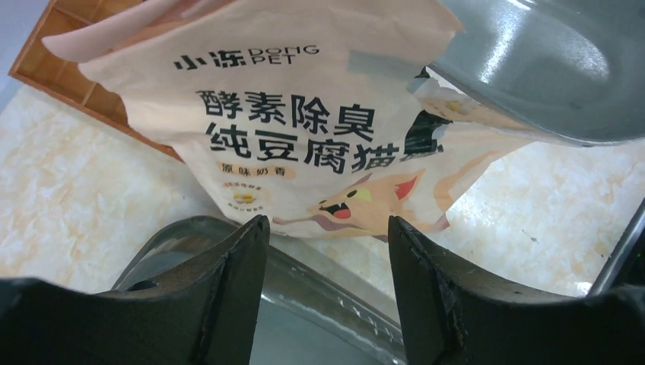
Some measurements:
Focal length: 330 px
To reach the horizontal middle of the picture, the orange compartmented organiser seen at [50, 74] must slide right.
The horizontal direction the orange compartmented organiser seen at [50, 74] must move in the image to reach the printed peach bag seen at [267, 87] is right.
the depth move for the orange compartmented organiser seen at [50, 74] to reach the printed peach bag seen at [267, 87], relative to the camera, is closer
